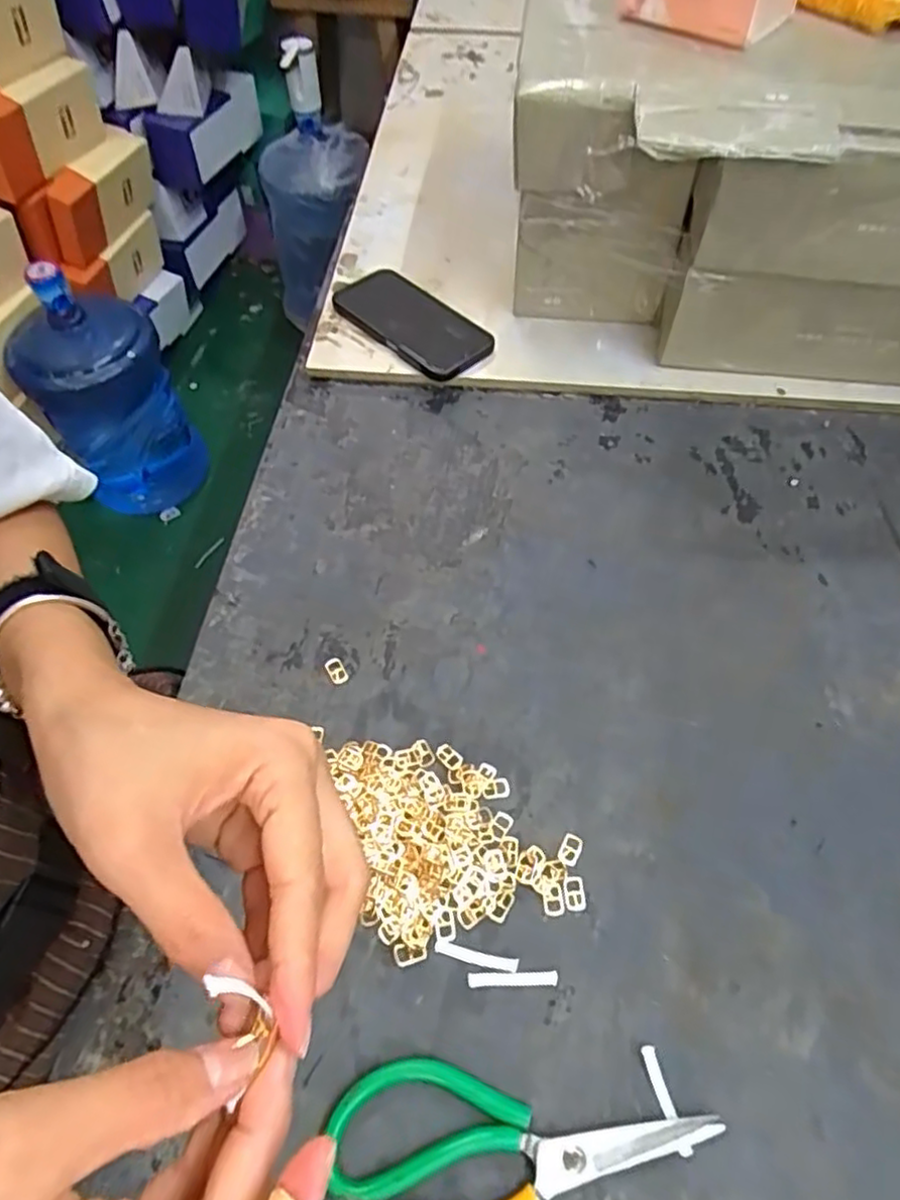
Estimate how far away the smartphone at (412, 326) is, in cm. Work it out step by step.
Opposite edges: (350, 283), (474, 366)
Physical size parallel to the image plane ~ 14.7 cm
Apparent size = sqrt((474 - 350)**2 + (366 - 283)**2) = 149 px
Focal length ~ 660 px
Distance from the camera = focal length * physical size / apparent size = 660 * 14.7 / 149 = 65.1 cm
